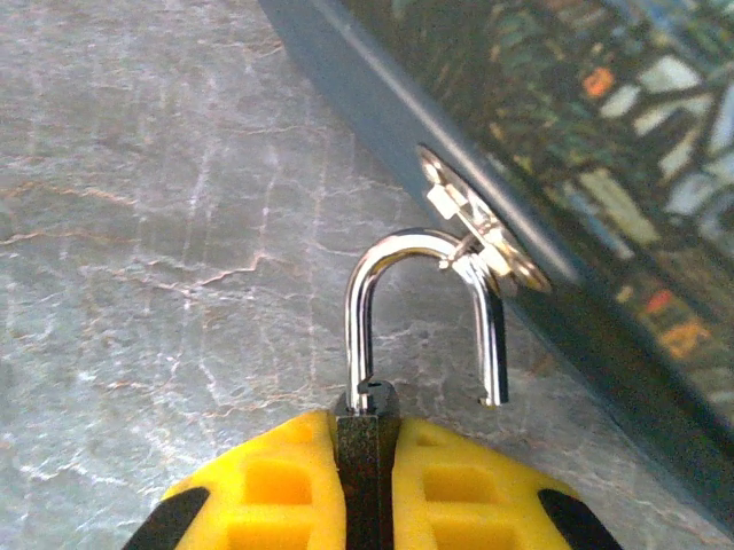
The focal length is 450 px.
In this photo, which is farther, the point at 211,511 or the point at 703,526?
the point at 703,526

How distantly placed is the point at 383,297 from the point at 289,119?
5.6 centimetres

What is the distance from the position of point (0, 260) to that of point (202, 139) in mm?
72

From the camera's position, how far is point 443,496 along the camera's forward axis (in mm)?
72

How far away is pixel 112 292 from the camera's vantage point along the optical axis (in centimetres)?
12.7

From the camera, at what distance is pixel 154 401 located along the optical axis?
0.123 m

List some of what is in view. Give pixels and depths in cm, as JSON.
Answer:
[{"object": "padlock", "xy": [365, 345], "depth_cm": 7.8}]

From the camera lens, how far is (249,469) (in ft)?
0.228

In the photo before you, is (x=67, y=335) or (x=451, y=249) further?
(x=67, y=335)

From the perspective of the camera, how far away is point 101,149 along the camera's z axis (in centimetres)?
13.1

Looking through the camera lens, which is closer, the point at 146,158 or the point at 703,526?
the point at 703,526

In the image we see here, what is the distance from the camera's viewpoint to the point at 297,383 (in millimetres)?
118

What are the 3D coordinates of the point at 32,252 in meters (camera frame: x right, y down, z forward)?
(-0.101, -0.006, 0.132)

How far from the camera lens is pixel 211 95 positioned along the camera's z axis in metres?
0.128

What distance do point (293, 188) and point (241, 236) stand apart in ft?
0.064

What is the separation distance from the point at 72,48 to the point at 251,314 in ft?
0.327

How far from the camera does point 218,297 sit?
123mm

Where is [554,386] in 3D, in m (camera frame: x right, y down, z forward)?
(0.045, 0.028, 0.110)
